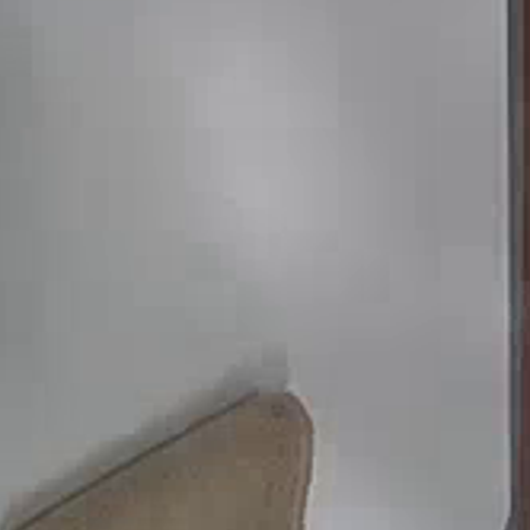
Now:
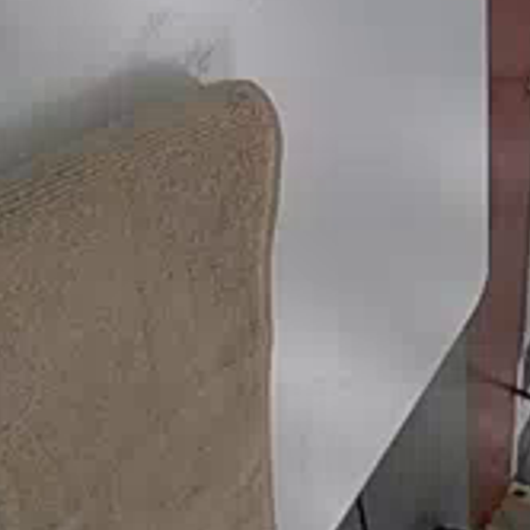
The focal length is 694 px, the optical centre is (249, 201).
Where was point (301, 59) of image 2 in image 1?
[342, 368]
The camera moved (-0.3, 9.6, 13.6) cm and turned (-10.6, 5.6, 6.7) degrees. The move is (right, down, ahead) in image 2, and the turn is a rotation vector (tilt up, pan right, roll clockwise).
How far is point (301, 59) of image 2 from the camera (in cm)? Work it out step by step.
In image 1: (342, 368)
Lens distortion: small
Without the rotation = (342, 368) rotated by (10.6, -5.6, -6.7) degrees = (283, 228)
Shift in y = 228 - 59 = 169 px
Pixels from centre = 228 - 201 = 27 px
Depth = (focal length * move down - pixels from centre * move ahead) / shift = (694 * 9.6 - 27 * 13.6) / 169 = (6662.4 - 367.2) / 169 = 6295.2 / 169 = 37.2 cm
